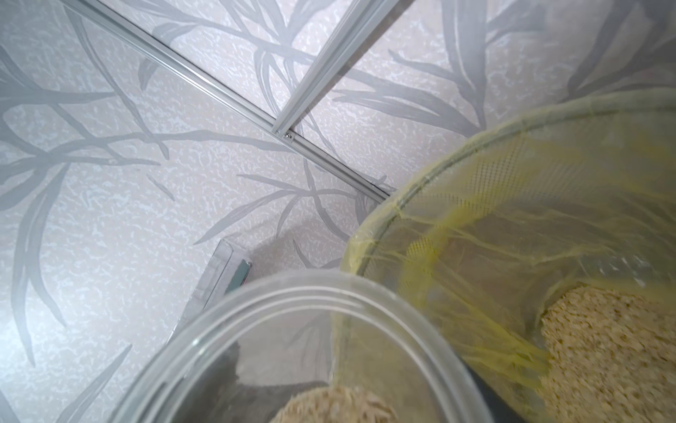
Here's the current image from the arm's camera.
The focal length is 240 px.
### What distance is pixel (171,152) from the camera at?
Roughly 55.0 centimeters

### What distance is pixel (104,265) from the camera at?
Roughly 50.4 centimeters

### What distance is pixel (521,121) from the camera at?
Roughly 15.5 centimeters

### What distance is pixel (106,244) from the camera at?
Roughly 50.5 centimeters

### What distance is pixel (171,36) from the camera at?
Roughly 47.5 centimeters

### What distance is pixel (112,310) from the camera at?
Roughly 51.2 centimeters

